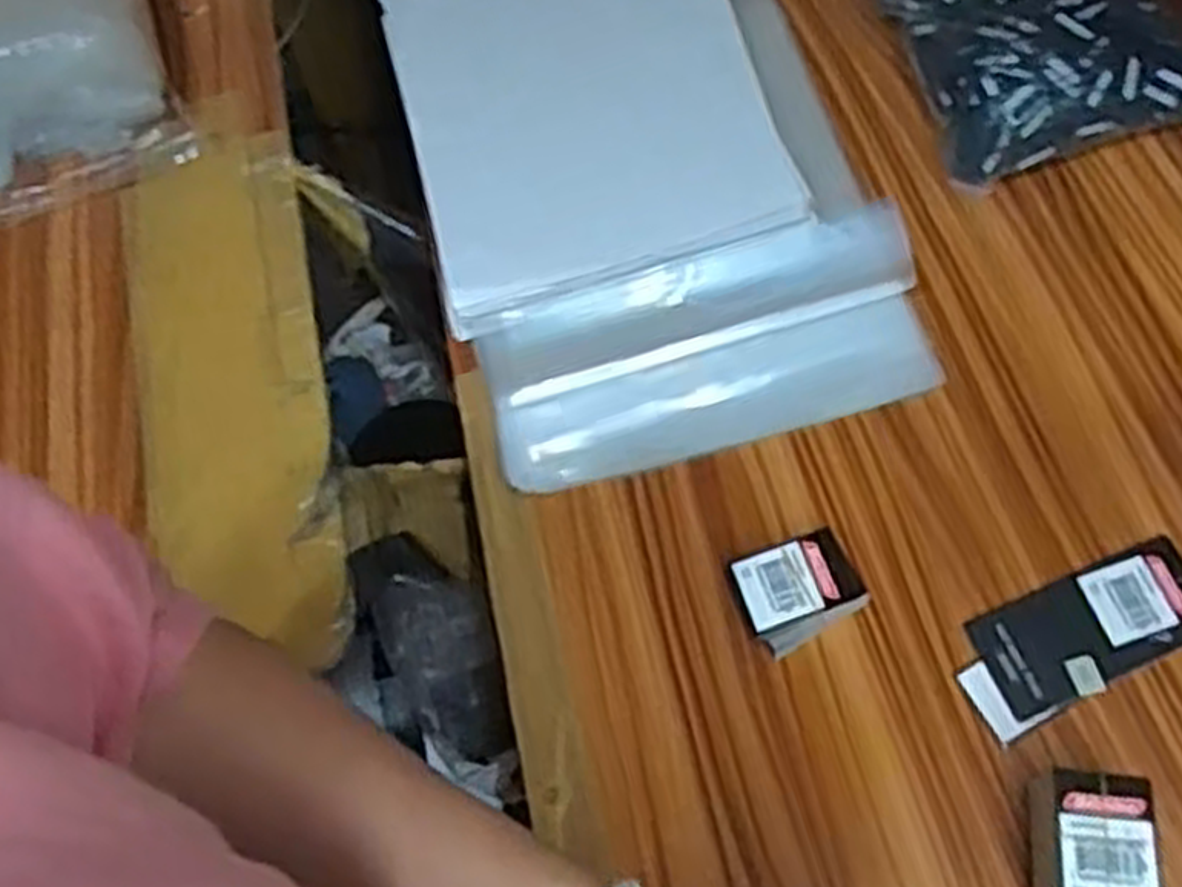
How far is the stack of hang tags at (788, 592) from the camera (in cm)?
55.1
